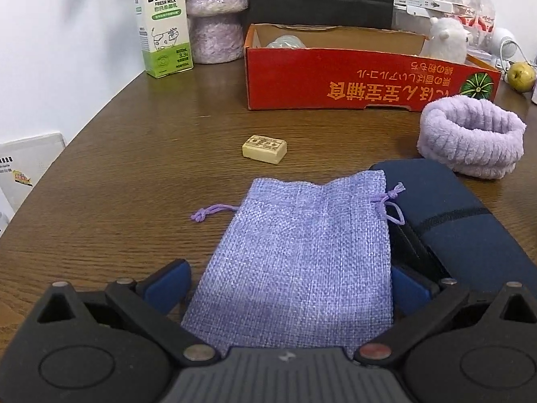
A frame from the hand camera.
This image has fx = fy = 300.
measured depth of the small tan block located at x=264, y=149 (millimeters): 236
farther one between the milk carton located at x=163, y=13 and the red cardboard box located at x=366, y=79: milk carton
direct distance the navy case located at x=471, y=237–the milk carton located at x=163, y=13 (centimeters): 49.5
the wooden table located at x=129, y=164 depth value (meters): 0.241
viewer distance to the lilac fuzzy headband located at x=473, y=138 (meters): 0.194
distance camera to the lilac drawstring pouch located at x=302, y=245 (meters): 0.159
